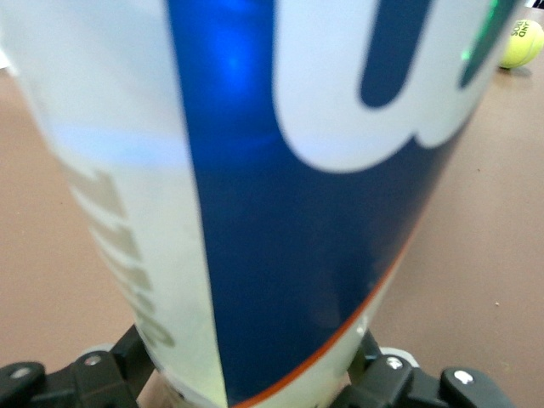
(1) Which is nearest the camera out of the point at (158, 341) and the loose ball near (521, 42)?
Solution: the point at (158, 341)
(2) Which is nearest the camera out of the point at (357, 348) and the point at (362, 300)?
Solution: the point at (362, 300)
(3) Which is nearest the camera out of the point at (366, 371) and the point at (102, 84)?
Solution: the point at (102, 84)
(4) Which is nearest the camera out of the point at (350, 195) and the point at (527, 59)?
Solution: the point at (350, 195)
